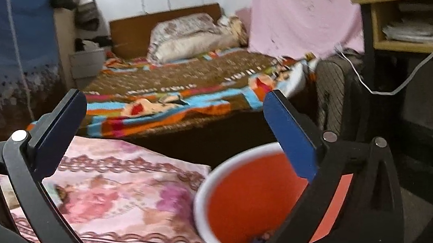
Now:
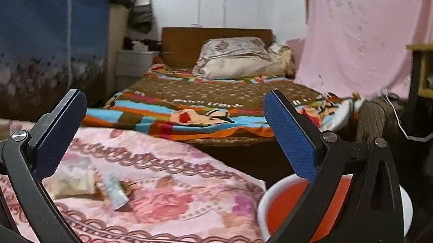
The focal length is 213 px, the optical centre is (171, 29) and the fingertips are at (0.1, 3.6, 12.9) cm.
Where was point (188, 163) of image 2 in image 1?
[118, 160]
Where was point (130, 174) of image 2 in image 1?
[66, 178]
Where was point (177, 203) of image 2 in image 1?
[104, 202]
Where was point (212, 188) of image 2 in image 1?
[138, 183]
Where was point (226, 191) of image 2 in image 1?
[153, 185]
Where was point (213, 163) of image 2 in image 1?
[144, 156]
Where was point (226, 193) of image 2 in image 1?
[152, 188]
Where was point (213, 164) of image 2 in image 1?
[144, 157]
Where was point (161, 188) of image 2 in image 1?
[93, 187]
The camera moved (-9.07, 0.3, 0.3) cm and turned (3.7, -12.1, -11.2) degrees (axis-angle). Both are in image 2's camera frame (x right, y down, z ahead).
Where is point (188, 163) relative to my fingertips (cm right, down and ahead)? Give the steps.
Match in image 1: (118, 160)
Lens distortion: too large to triangulate
Depth by eye ≈ 28.3 cm
Right of the camera ≈ 2.5 cm
Down from the camera ≈ 20.9 cm
From the fingertips = (right, down, depth) - fingertips = (2.5, 20.9, 28.3) - (0.1, 3.6, 12.9) = (2.4, 17.3, 15.4) cm
Between the fingers? no
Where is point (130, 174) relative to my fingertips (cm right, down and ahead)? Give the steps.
Match in image 1: (66, 178)
Lens distortion: too large to triangulate
Depth by eye ≈ 24.8 cm
Right of the camera ≈ -6.0 cm
Down from the camera ≈ 20.8 cm
From the fingertips = (right, down, depth) - fingertips = (-6.0, 20.8, 24.8) - (0.1, 3.6, 12.9) = (-6.1, 17.2, 11.9) cm
Between the fingers? no
